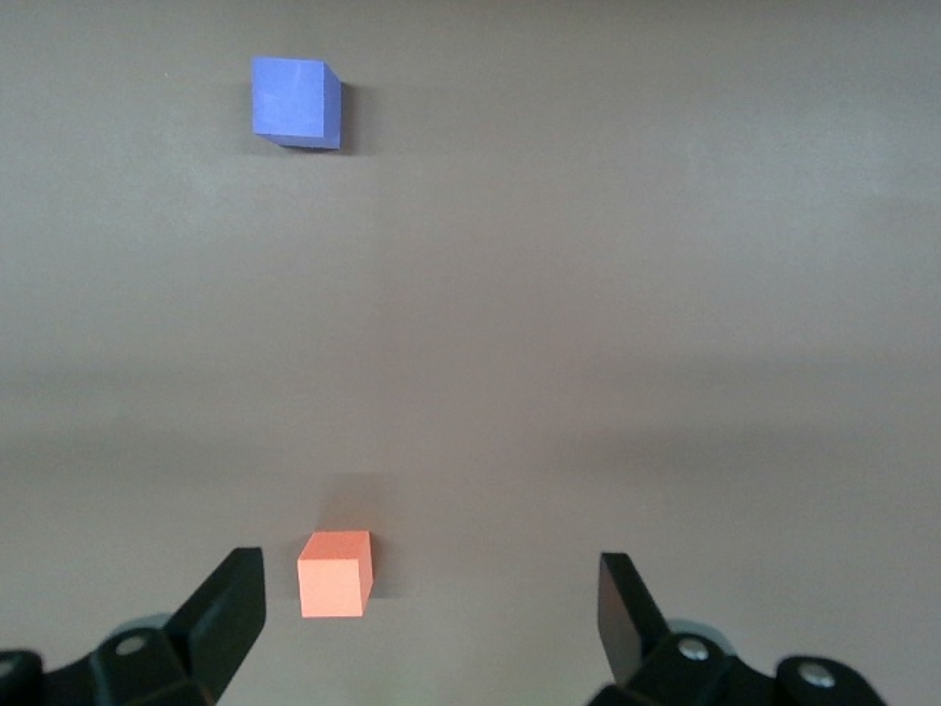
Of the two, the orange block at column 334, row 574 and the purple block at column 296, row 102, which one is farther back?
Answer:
orange block
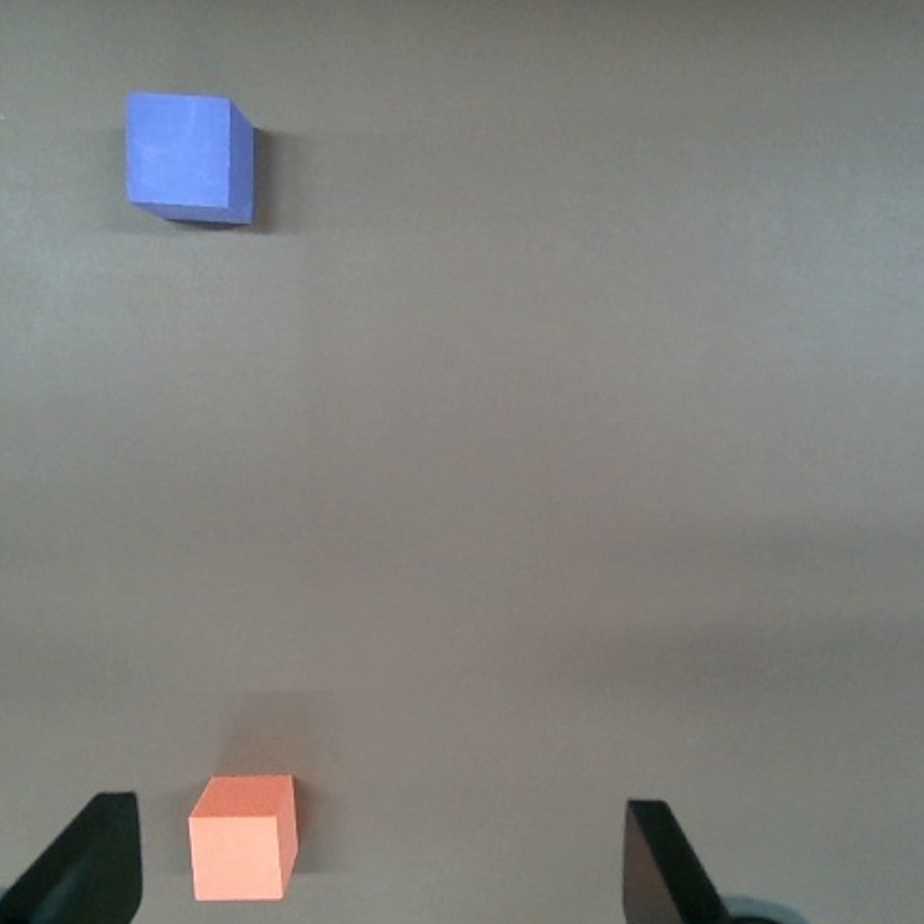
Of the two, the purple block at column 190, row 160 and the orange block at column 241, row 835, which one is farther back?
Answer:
orange block
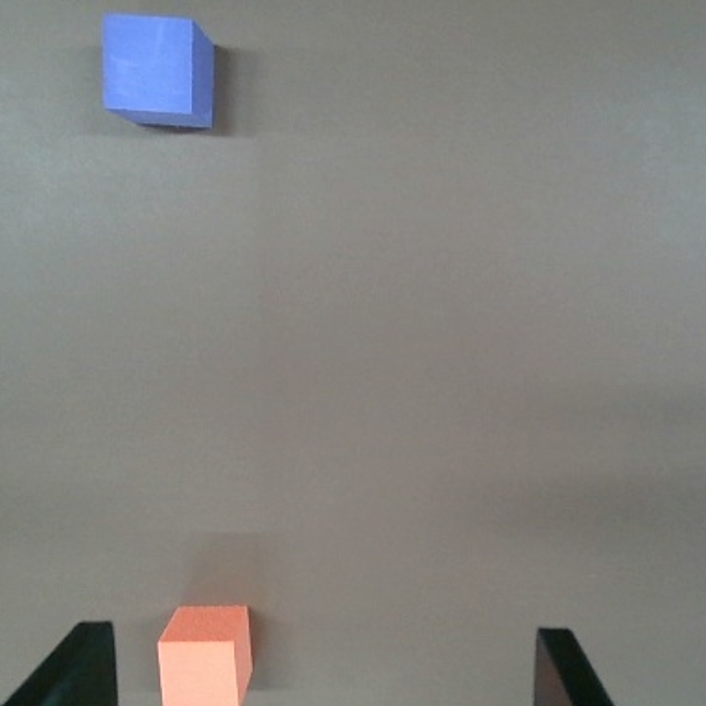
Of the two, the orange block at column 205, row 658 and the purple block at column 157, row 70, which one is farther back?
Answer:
orange block
